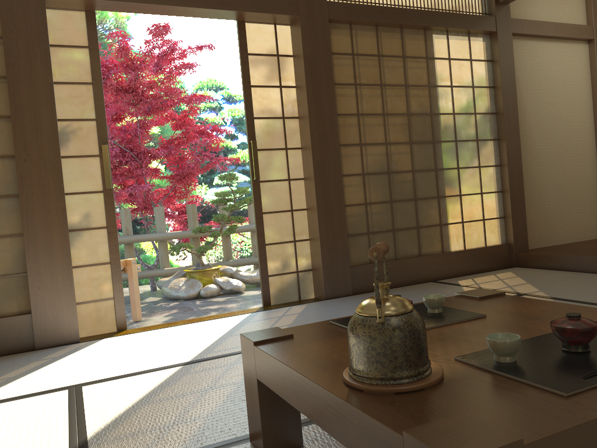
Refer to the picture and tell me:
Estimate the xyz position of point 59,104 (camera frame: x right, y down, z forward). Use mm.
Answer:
(-1614, -806, 3496)

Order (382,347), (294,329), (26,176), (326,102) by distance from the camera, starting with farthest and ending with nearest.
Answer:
1. (326,102)
2. (26,176)
3. (294,329)
4. (382,347)

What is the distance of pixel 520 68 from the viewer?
16.6 ft

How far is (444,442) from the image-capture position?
0.79 m

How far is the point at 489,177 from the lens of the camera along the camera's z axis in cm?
492

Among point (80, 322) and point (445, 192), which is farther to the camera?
point (445, 192)

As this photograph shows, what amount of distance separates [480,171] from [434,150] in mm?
566

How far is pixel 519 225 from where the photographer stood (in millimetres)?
4942

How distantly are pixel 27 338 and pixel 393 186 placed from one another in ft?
9.82

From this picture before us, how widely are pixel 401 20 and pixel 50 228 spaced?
3227mm

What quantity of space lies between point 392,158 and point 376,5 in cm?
127

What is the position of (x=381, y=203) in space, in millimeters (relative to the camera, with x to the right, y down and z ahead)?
(708, -176, 4405)

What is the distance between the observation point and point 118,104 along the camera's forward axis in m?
6.18

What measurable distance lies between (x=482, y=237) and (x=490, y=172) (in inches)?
24.5

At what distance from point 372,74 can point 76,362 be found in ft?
10.3

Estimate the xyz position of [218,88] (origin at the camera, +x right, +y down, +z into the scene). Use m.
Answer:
(-1.58, -2.68, 10.25)

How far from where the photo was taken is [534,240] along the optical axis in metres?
5.12

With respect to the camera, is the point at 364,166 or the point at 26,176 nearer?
the point at 26,176

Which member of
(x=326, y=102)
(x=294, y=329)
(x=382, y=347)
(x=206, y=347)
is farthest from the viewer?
(x=326, y=102)

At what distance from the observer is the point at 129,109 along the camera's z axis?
674cm

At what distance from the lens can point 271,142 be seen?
4124 millimetres

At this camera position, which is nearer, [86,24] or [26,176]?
[26,176]

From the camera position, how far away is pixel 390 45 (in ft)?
14.7
